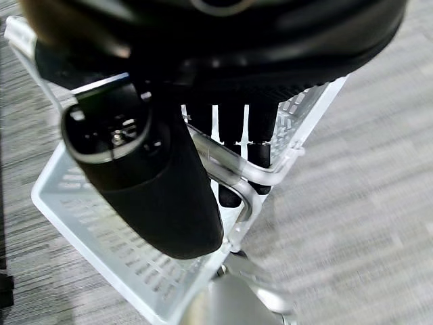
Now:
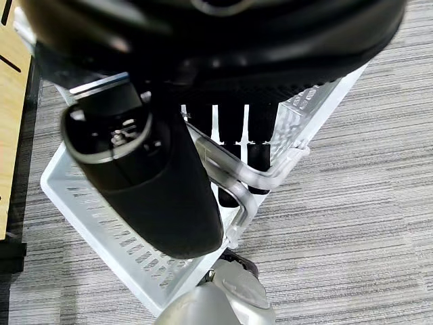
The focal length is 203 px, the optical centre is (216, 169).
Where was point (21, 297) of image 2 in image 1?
out of view
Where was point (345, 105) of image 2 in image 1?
hidden
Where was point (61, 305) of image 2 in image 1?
out of view
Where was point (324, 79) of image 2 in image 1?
on the gripper
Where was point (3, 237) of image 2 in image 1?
out of view
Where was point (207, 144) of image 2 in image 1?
on the gripper
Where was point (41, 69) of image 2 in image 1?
on the gripper
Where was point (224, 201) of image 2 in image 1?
on the gripper
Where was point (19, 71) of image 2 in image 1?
out of view
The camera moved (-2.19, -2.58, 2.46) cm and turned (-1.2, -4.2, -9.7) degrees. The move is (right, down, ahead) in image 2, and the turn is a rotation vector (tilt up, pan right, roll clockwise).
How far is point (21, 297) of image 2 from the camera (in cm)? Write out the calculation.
Same point in image 1: out of view, so can't triangulate
Depth by eye ≈ 59.4 cm
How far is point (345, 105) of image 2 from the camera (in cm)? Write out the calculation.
Same point in image 1: hidden, so can't triangulate
Depth by eye ≈ 66.3 cm
